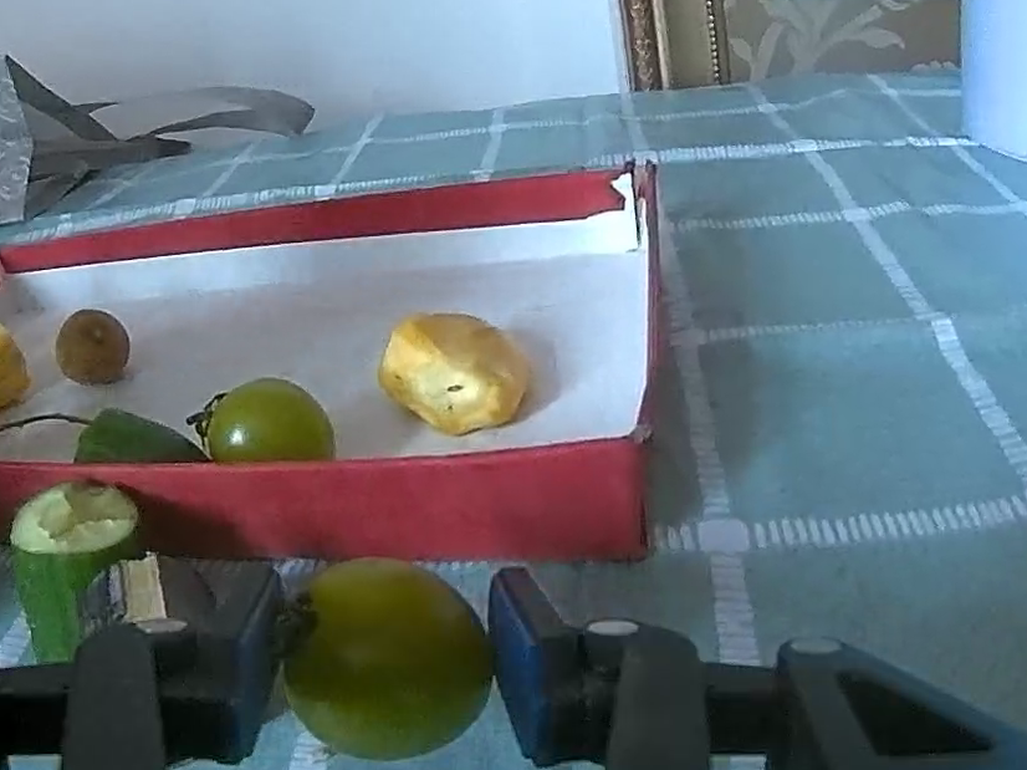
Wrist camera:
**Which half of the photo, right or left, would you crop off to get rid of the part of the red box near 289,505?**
Left

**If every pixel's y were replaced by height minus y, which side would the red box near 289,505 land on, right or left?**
Left

